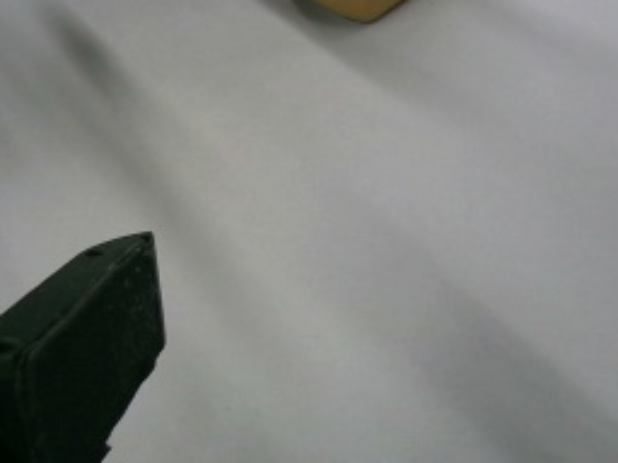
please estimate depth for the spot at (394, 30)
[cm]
20.4 cm
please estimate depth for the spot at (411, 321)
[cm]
15.4 cm
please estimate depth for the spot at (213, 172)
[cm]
19.2 cm
